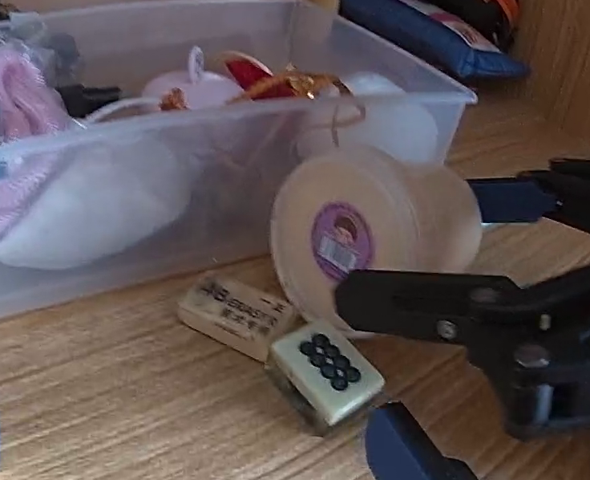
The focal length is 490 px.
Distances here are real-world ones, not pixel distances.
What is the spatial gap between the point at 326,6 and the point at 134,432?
416mm

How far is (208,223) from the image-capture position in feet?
0.619

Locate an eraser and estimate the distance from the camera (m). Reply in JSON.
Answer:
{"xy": [235, 311], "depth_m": 0.177}

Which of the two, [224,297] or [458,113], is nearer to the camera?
[224,297]

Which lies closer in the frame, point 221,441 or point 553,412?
point 553,412

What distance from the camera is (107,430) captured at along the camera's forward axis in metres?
0.141

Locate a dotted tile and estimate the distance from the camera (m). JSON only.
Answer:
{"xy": [331, 371], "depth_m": 0.156}

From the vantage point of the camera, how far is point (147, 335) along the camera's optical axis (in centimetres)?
17.4

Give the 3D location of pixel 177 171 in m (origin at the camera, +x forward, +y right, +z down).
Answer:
(0.163, -0.039, -0.024)

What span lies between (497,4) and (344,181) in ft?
1.137

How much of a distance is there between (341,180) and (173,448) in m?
0.104

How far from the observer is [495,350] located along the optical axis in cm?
10.4

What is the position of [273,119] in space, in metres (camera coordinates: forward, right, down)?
(0.168, -0.006, -0.042)

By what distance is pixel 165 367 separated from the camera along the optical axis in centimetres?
16.5

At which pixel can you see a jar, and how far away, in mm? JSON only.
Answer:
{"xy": [367, 229], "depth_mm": 164}

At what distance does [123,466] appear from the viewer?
0.133 meters

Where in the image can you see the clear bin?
(38, 269)

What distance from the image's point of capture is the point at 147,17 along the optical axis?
0.266 metres

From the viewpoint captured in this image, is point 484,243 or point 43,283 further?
point 484,243

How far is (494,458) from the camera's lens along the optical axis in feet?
0.519

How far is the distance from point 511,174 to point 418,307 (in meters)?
0.245
